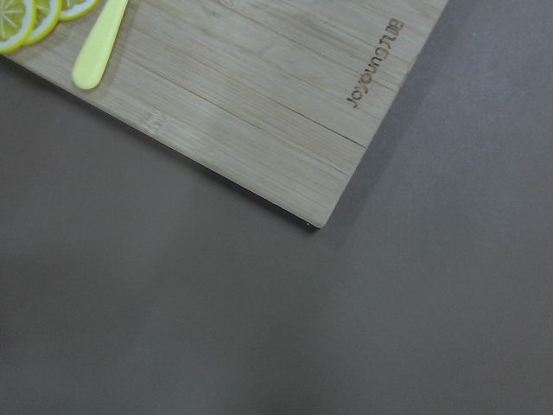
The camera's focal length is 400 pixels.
the surface at (x=424, y=163) depth from viewpoint: 11.5 inches
distance the surface at (x=222, y=90) to the surface at (x=451, y=36): 6.9 inches
the surface at (x=212, y=146) distance from lens: 11.3 inches
camera-to-surface at (x=359, y=372) distance: 11.2 inches
3D dist the surface at (x=421, y=191) to the surface at (x=424, y=163): 0.8 inches
the surface at (x=72, y=388) observed depth: 11.8 inches
the surface at (x=72, y=388) ↔ the surface at (x=359, y=372) distance: 8.4 inches
